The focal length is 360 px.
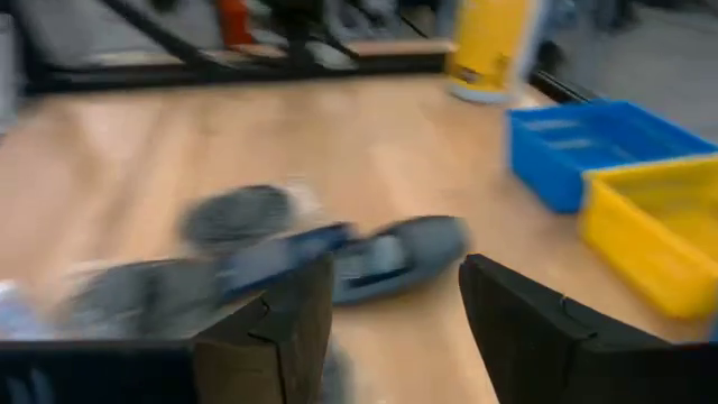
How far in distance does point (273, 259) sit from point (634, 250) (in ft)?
0.840

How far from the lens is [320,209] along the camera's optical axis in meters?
0.335

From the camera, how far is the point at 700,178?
313mm

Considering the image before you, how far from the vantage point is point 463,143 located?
0.438 meters

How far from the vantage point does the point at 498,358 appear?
8.4cm

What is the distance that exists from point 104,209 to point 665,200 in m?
0.494

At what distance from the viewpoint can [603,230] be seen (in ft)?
0.945

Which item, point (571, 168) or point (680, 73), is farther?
point (680, 73)

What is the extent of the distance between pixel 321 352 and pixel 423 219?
179mm

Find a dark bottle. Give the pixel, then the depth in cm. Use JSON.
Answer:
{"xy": [399, 253], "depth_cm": 24.0}

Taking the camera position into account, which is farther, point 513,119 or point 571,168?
point 513,119

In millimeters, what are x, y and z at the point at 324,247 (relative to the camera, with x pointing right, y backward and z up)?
(-26, -258, -29)

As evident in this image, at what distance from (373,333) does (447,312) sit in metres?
0.054

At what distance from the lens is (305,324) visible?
0.074 meters

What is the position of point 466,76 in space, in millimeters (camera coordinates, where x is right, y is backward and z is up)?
(144, -510, 177)

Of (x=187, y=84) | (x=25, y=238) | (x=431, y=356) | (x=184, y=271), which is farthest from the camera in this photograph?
(x=187, y=84)

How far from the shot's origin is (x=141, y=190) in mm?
351

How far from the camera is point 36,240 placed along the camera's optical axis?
295 mm
